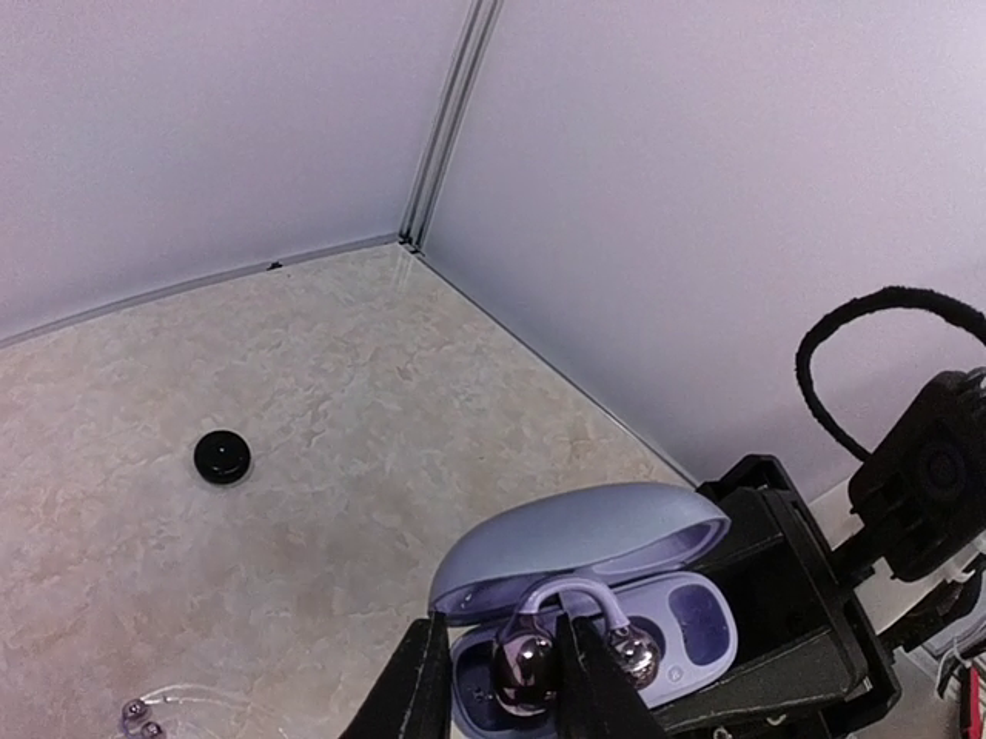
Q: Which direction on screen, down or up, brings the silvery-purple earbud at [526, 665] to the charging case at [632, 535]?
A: up
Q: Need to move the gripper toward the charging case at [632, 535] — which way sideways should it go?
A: right
